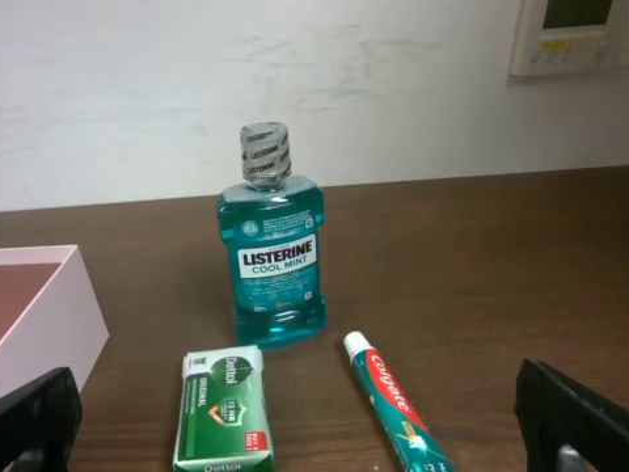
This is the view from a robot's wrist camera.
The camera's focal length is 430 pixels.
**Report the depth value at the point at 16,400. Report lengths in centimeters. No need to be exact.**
Estimated at 7 centimeters.

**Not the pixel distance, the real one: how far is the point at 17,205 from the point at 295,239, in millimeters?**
Around 527 millimeters.

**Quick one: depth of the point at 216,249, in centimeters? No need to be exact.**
48 centimeters from the camera.

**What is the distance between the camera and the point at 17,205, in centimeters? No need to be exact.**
That's 60 centimeters.

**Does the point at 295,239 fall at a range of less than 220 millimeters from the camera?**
no

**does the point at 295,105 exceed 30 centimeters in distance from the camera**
yes

